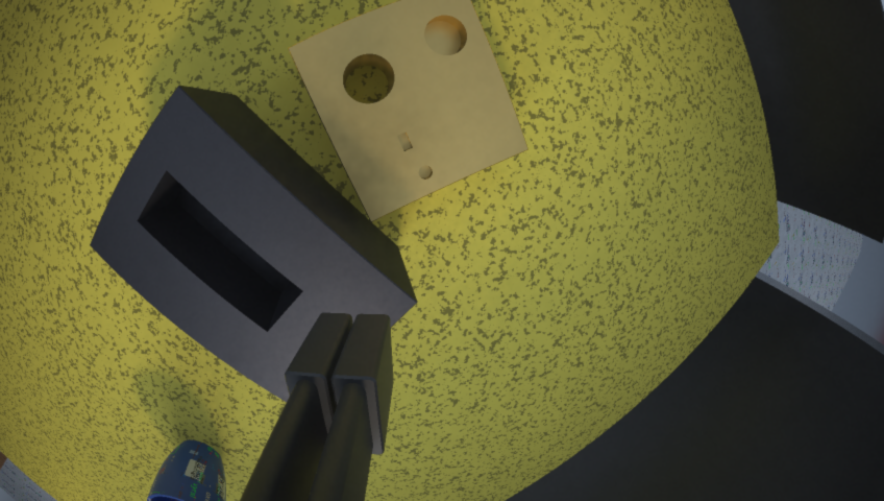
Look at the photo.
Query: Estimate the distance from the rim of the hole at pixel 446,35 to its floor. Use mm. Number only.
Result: 10
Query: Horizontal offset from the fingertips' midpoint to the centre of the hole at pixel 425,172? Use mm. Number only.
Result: 53
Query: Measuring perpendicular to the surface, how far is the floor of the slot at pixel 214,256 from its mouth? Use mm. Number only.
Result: 37
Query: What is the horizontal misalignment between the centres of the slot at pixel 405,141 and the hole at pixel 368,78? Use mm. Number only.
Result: 34
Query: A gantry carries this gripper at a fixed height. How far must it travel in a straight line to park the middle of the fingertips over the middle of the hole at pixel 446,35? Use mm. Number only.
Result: 114
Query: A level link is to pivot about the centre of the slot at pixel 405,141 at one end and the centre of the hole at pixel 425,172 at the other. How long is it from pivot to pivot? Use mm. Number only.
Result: 18
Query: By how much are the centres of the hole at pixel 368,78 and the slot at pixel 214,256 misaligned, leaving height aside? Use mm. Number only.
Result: 92
